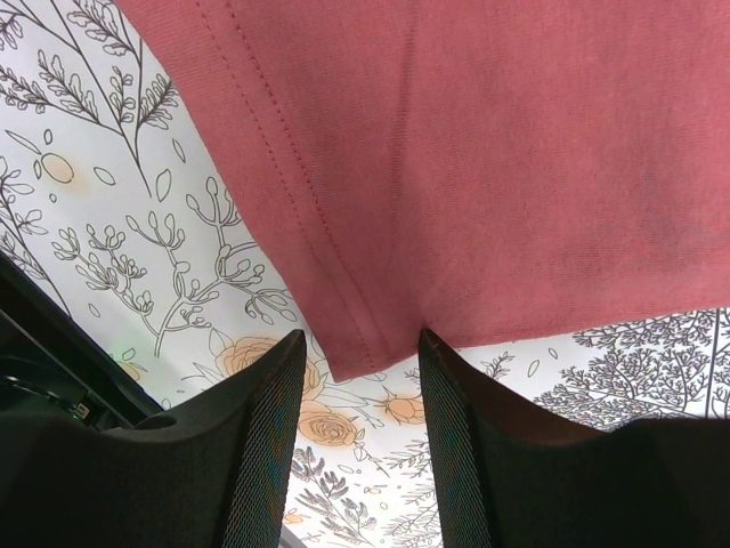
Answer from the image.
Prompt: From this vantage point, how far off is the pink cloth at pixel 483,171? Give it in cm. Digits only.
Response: 11.1

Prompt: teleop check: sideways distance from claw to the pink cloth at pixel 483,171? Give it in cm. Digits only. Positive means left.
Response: -3.0

